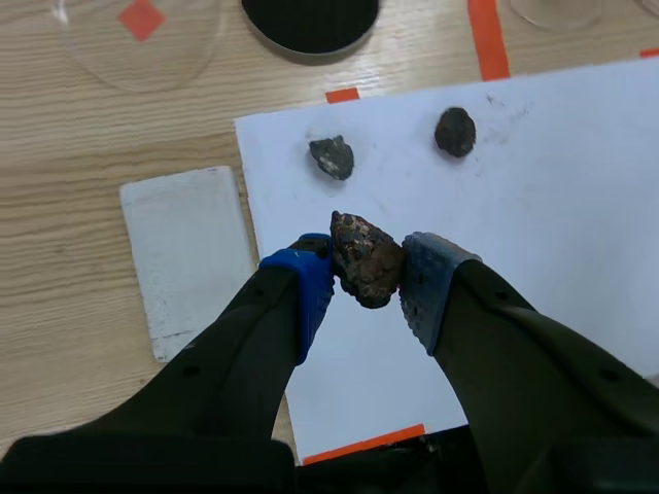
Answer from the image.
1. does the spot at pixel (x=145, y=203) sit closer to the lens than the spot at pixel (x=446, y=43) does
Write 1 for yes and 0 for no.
1
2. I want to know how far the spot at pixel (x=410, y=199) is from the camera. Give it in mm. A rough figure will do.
About 248 millimetres.
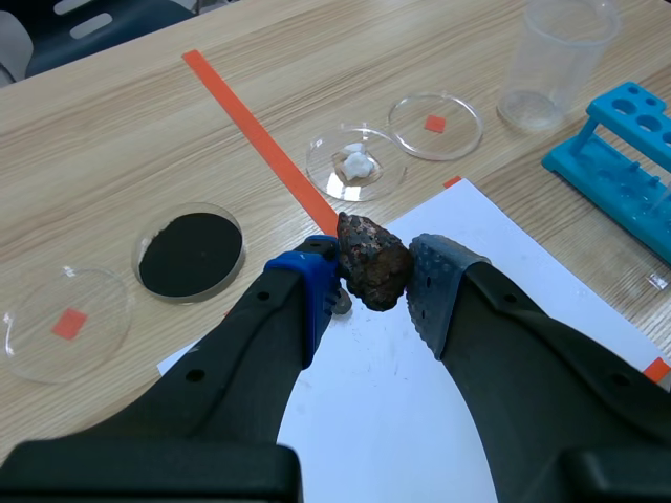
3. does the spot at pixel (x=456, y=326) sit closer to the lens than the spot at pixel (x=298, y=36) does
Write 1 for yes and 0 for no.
1
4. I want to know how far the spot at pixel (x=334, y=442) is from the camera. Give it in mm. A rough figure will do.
About 260 millimetres.
